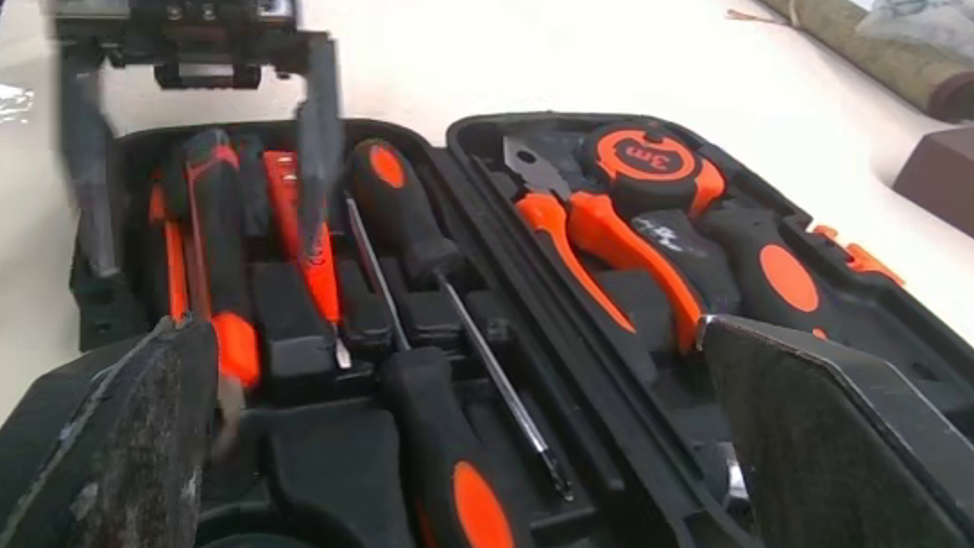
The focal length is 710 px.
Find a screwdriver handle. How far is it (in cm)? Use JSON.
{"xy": [389, 194], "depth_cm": 28.7}
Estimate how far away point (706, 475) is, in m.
0.200
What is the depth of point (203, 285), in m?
0.234
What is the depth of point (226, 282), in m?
0.235
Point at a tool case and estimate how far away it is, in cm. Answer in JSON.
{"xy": [854, 538], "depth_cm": 6.6}
